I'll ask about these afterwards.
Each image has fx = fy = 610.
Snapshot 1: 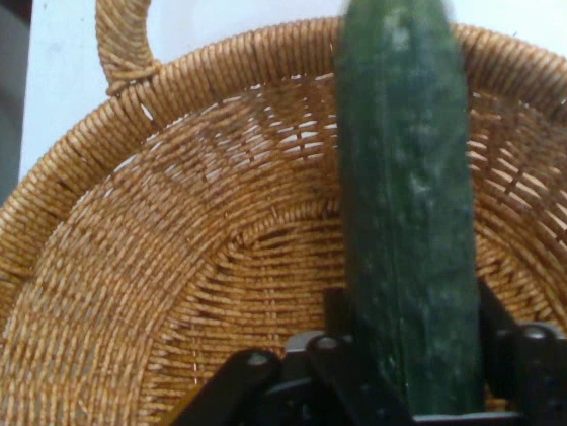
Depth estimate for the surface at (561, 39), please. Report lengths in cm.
~28.4 cm
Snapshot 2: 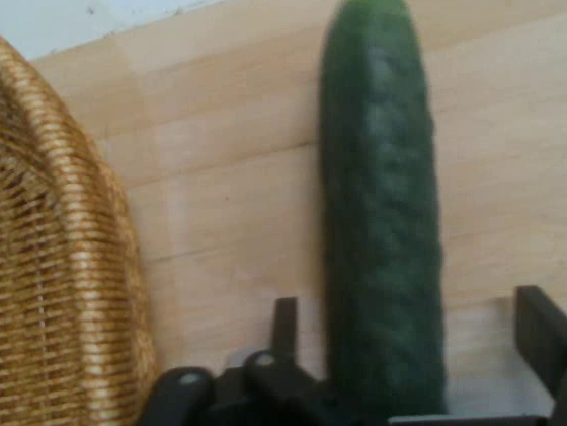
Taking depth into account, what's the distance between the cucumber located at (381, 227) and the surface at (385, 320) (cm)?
~2.8 cm
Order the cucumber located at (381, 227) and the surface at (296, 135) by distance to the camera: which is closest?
the cucumber located at (381, 227)
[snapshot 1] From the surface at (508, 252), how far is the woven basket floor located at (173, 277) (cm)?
~13.3 cm
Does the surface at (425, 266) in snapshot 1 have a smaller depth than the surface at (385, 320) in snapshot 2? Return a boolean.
true
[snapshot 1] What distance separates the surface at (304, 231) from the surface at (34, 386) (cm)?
~11.9 cm
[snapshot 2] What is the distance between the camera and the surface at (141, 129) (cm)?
~25.7 cm
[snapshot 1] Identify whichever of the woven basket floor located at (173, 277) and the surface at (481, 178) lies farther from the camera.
the woven basket floor located at (173, 277)
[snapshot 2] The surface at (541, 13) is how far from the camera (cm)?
~22.4 cm
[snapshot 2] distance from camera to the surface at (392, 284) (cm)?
~18.2 cm
